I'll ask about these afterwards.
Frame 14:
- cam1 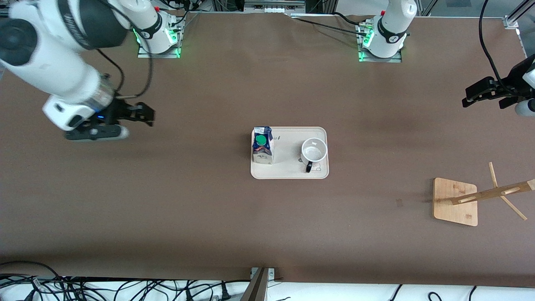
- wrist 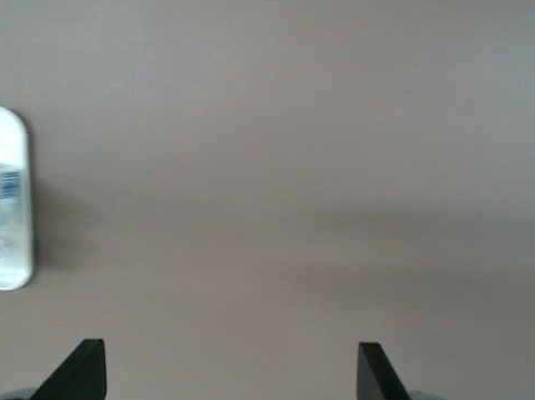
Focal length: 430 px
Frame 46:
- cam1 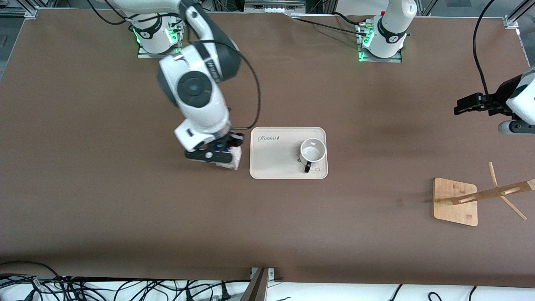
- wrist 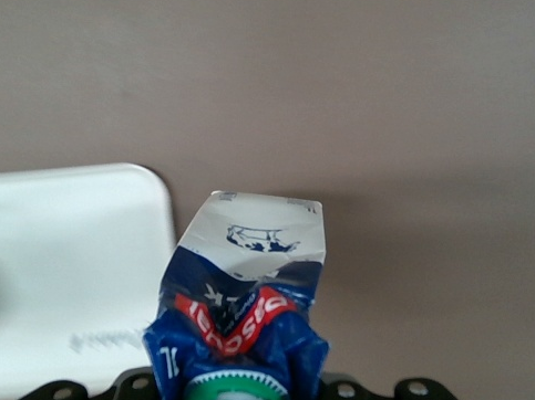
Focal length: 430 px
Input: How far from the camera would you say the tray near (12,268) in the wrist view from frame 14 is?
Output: 51.1 cm
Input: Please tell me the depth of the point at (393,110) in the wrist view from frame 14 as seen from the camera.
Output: 47.1 cm
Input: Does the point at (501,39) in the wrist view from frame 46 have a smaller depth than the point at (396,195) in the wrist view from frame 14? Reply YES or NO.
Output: YES
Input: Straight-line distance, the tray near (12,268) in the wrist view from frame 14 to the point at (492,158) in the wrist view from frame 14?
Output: 57.4 cm
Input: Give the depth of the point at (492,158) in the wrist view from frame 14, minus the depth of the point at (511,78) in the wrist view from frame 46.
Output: 9.8 cm
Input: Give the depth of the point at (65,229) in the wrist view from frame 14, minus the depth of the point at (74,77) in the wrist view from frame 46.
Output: 13.6 cm
